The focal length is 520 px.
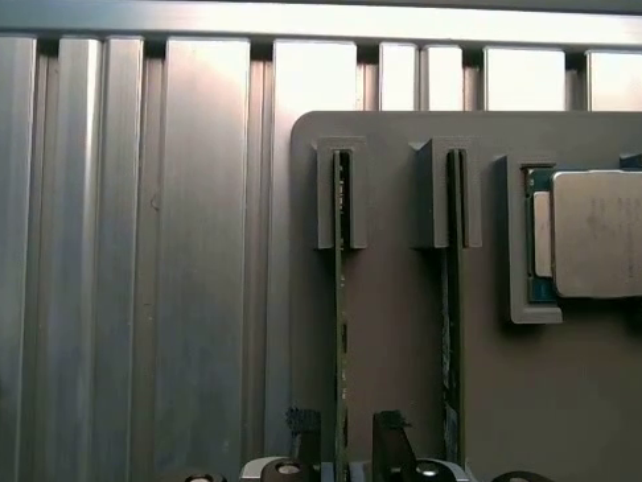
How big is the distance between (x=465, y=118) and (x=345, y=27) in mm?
57

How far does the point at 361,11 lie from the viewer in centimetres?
19.5

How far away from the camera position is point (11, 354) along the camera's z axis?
0.189 metres

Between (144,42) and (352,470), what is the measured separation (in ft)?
0.563

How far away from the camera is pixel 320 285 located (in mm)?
187

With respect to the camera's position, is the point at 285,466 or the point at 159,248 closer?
the point at 285,466

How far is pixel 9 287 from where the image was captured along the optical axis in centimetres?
18.9

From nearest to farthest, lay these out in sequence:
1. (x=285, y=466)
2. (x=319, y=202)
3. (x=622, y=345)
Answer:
(x=285, y=466) → (x=319, y=202) → (x=622, y=345)

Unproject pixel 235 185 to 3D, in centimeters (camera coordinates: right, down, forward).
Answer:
(-3.2, -2.1, 19.2)

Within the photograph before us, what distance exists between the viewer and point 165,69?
7.60 inches

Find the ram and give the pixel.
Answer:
[342,297]

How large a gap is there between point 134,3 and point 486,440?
206 mm

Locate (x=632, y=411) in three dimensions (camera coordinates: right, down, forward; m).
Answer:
(0.112, 0.061, 0.186)

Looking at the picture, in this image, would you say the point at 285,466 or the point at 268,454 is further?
the point at 268,454

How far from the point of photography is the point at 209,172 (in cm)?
19.2

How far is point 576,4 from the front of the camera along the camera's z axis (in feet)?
0.652

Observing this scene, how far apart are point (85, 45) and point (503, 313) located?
183mm

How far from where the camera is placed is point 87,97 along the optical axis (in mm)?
192
